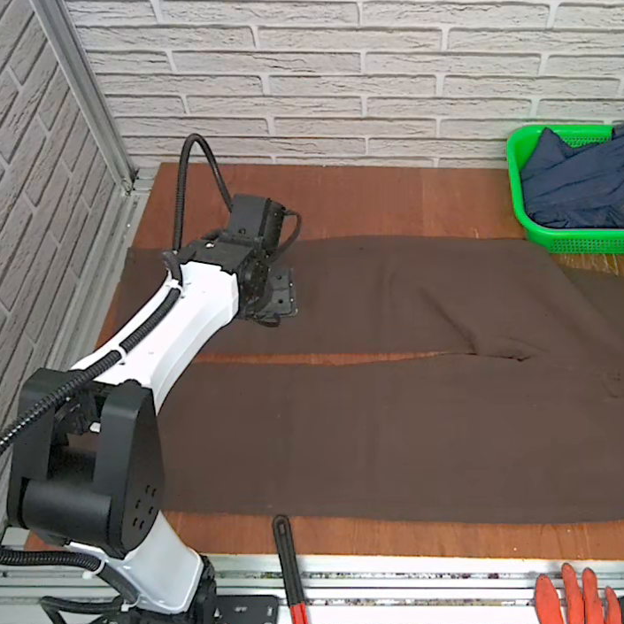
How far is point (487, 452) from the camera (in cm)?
89.7
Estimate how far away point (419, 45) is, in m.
1.074
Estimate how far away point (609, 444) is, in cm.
91.7
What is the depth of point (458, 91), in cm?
114.5
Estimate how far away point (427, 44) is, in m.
1.074
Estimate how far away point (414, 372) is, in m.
0.988
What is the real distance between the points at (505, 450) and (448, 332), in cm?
20.0
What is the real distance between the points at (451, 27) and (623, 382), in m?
0.621
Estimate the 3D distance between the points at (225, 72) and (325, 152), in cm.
23.8
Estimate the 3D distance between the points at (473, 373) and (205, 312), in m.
0.496
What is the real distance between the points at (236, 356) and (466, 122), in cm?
58.4
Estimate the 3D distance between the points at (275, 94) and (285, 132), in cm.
8.6
